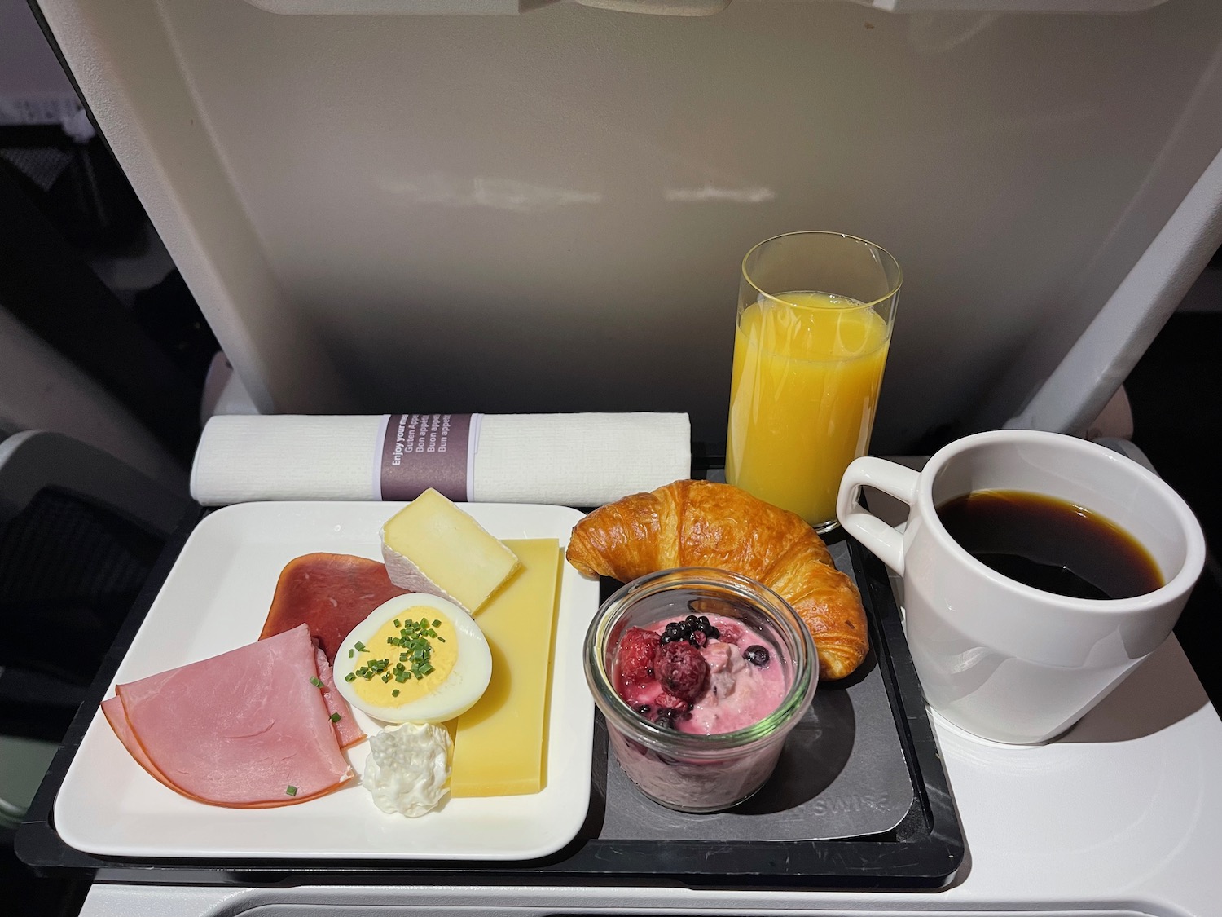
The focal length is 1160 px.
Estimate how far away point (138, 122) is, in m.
0.393
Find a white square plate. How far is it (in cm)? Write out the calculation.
Position in the image: (349, 814)
Edges: (92, 723), (591, 697)
Apparent size = √((591 - 92)² + (723 - 697)²) = 500 px
True size ≈ 16.7 cm
Distance = focal length · true size / apparent size = 1160 · 16.7 / 500 = 38.7 cm
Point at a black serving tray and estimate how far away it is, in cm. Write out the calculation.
Position in the image: (588, 853)
Edges: (24, 823), (947, 801)
Apparent size = √((947 - 24)² + (823 - 801)²) = 923 px
True size ≈ 29.3 cm
Distance = focal length · true size / apparent size = 1160 · 29.3 / 923 = 36.8 cm
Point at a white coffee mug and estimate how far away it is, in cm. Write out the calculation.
Position in the image: (1012, 621)
Edges: (840, 504), (1162, 640)
Apparent size = √((1162 - 840)² + (640 - 504)²) = 350 px
True size ≈ 11.3 cm
Distance = focal length · true size / apparent size = 1160 · 11.3 / 350 = 37.5 cm
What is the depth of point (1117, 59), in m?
0.395
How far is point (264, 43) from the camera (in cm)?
39.8
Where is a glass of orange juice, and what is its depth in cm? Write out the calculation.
Position in the image: (806, 367)
Edges: (784, 506), (831, 232)
Apparent size = √((831 - 784)² + (506 - 232)²) = 278 px
True size ≈ 10.3 cm
Distance = focal length · true size / apparent size = 1160 · 10.3 / 278 = 43.0 cm
